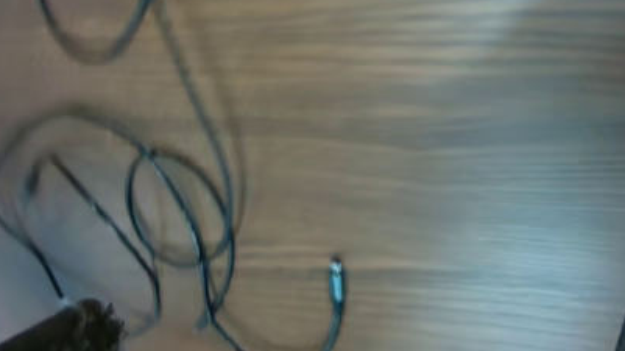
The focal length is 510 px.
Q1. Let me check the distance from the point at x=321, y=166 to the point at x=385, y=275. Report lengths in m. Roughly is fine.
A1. Straight line: 0.08 m.

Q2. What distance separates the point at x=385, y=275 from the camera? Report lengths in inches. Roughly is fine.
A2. Close to 13 in.

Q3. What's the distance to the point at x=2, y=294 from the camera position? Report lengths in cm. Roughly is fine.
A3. Looks like 67 cm.

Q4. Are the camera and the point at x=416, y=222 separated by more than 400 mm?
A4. No.

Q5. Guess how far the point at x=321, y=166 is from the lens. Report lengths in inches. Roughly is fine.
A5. About 12 in.

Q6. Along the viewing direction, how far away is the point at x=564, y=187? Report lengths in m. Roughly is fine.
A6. The point at x=564, y=187 sits about 0.23 m away.

